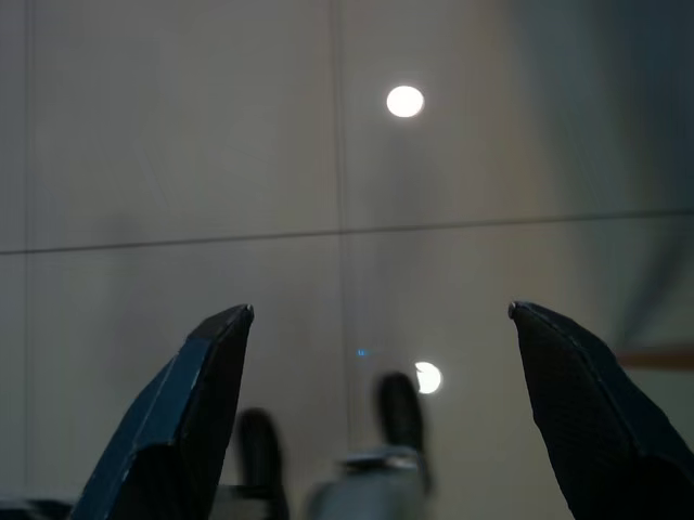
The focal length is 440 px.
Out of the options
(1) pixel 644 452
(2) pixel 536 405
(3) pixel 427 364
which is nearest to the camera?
(1) pixel 644 452

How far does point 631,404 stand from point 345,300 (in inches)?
24.47

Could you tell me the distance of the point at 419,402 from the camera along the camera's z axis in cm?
66.0

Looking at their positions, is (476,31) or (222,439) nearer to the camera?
(222,439)

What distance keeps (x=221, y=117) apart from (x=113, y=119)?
22.5 centimetres

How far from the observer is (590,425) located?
0.253 ft

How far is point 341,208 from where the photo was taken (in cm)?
71.3

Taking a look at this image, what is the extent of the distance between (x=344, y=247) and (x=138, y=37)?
1.942ft

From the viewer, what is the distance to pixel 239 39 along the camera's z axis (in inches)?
31.82

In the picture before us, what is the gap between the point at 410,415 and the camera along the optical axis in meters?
0.66

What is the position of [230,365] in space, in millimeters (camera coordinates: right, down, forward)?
(-25, 24, 94)

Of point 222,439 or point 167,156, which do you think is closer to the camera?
point 222,439

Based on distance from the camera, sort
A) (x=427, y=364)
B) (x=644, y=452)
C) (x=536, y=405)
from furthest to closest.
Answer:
(x=427, y=364), (x=536, y=405), (x=644, y=452)

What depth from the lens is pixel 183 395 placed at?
75 millimetres

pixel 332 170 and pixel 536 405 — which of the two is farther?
pixel 332 170

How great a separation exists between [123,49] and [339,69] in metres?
0.44

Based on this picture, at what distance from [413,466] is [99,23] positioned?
0.98 metres

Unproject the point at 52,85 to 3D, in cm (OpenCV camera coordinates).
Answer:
(-58.3, -33.6, 86.7)

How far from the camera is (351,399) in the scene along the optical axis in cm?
67.3

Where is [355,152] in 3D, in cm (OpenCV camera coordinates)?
(1.3, -16.9, 72.6)

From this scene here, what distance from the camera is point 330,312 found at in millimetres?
691

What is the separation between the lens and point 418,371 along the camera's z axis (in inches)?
26.24

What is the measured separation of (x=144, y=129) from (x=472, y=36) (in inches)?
25.04
